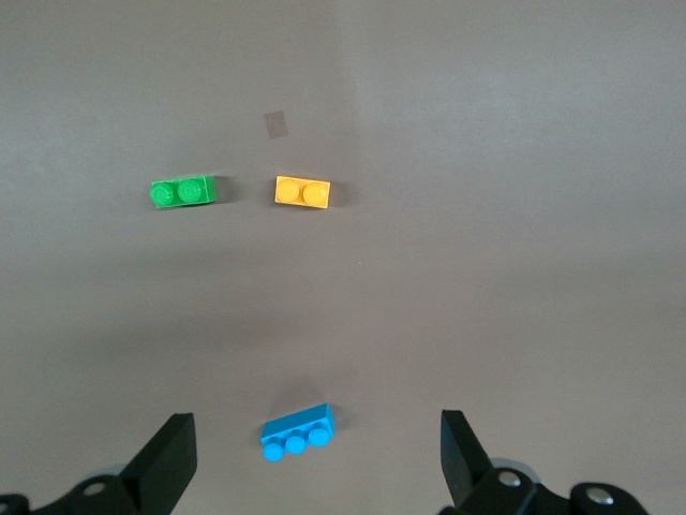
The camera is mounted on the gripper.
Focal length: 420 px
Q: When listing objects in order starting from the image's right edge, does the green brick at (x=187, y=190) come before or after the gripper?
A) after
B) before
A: A) after
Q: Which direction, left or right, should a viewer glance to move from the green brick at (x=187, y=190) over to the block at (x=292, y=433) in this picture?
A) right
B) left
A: A) right
